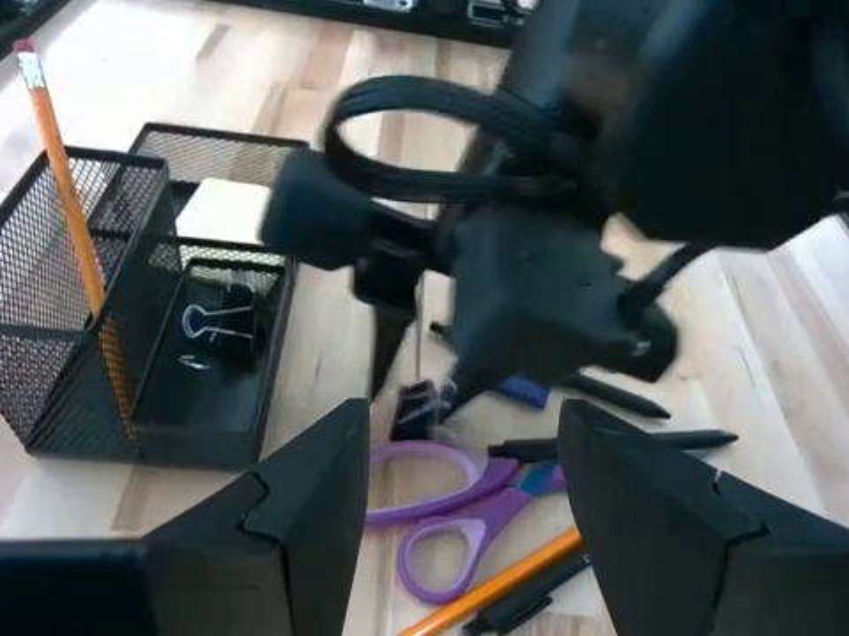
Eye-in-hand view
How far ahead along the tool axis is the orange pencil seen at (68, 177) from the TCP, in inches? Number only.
6.0

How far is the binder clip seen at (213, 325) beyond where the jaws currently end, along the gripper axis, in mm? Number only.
186

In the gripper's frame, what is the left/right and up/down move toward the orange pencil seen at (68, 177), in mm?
left 159 / up 32

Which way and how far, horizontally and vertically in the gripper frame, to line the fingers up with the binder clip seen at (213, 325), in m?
left 0.117 / down 0.048

